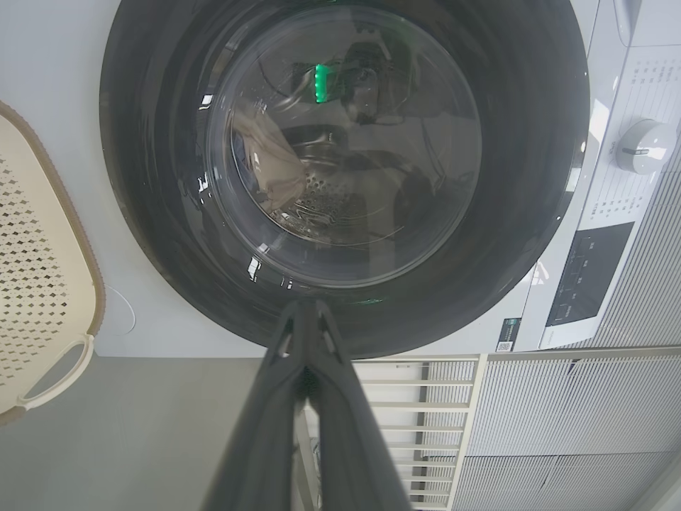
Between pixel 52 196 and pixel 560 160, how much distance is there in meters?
0.528

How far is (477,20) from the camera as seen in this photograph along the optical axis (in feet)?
0.922

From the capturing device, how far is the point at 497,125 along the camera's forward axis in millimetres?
329

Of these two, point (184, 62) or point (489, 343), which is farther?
point (489, 343)

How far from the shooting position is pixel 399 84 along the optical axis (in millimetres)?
342

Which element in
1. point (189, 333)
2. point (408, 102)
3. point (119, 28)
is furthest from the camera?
point (189, 333)

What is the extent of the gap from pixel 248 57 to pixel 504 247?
0.323 m

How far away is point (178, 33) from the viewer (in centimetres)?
27.5

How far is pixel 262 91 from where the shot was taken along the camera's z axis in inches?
13.70

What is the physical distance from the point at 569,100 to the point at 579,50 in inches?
1.54

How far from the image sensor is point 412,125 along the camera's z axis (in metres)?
0.358

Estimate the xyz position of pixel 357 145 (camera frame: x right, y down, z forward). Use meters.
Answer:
(0.019, -0.121, 0.380)

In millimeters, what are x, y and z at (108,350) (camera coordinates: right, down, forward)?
(-374, 156, 531)

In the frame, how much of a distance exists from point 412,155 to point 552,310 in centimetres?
30.0

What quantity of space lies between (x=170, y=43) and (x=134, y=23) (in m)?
0.032

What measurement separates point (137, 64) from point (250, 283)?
248mm

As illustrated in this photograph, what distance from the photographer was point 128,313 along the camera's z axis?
0.485m

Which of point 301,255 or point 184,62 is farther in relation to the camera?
point 301,255

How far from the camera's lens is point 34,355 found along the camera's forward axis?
353 millimetres

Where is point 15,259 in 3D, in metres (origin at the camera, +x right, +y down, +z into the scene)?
(-0.397, 0.005, 0.385)

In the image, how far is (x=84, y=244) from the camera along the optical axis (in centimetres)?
39.4

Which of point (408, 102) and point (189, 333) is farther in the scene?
point (189, 333)

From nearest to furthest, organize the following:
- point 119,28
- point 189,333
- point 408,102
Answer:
1. point 119,28
2. point 408,102
3. point 189,333
